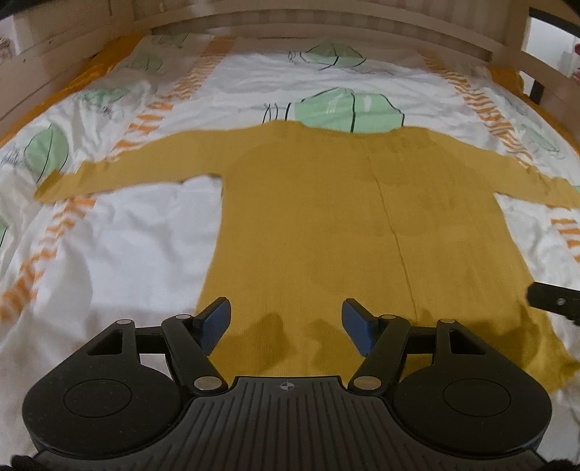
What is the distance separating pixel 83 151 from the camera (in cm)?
42.0

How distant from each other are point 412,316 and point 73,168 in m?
0.604

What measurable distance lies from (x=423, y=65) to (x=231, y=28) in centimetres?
79.0

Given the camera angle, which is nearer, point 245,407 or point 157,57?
point 245,407

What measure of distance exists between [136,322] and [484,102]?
898 millimetres

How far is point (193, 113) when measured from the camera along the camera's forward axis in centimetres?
47.8

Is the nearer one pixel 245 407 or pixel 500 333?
pixel 245 407

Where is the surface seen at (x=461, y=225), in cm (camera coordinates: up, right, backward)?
(2.1, 21.2, -27.9)

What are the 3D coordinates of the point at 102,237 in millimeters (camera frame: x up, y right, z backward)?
(8, -228, -280)

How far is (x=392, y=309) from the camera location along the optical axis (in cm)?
22.2

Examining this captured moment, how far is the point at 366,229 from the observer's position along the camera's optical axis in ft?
0.927

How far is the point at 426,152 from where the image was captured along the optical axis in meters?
0.375

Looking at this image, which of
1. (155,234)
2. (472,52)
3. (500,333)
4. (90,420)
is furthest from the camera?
(472,52)

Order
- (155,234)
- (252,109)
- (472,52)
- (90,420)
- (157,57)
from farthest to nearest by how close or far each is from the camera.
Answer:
(472,52), (157,57), (252,109), (155,234), (90,420)

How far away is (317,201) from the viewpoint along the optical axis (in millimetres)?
310

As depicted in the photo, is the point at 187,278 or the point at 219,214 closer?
the point at 187,278

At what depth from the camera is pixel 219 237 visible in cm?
27.8

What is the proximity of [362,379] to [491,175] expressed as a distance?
0.453m

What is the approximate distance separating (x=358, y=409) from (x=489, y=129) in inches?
27.63

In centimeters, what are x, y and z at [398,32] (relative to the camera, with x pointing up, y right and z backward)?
(92.2, 48.7, -83.9)

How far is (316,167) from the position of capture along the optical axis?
352 millimetres

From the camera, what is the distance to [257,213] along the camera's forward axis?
29.8 centimetres

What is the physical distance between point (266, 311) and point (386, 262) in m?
0.126
